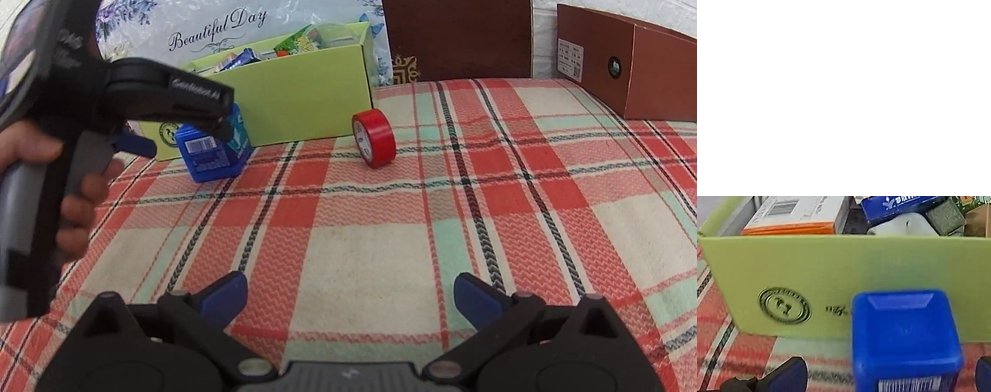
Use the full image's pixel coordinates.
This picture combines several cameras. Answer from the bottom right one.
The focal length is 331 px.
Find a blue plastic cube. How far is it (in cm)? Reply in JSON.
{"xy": [904, 336], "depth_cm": 16.3}
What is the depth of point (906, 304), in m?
0.178
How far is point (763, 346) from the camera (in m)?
0.222
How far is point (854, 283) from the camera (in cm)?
18.9
